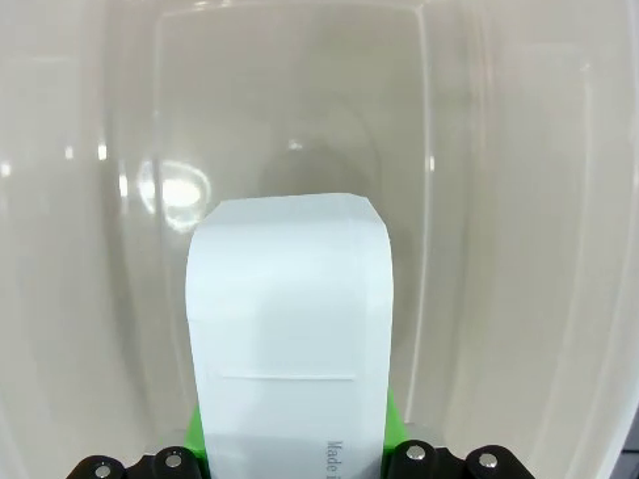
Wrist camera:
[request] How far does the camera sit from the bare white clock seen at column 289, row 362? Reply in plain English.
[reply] The distance from the camera to the bare white clock seen at column 289, row 362 is 9.9 cm.
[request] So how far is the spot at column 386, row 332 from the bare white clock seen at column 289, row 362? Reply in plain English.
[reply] In the real scene, the spot at column 386, row 332 and the bare white clock seen at column 289, row 362 are separated by 2.2 cm, point to point.
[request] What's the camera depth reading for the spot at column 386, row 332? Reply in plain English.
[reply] The picture puts the spot at column 386, row 332 at a depth of 9.9 cm.
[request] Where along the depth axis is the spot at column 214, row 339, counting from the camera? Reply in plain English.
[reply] Along the camera's viewing axis, the spot at column 214, row 339 is 9.8 cm out.
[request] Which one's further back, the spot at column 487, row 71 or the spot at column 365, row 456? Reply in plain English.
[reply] Of the spot at column 487, row 71 and the spot at column 365, row 456, the one farther from the camera is the spot at column 487, row 71.
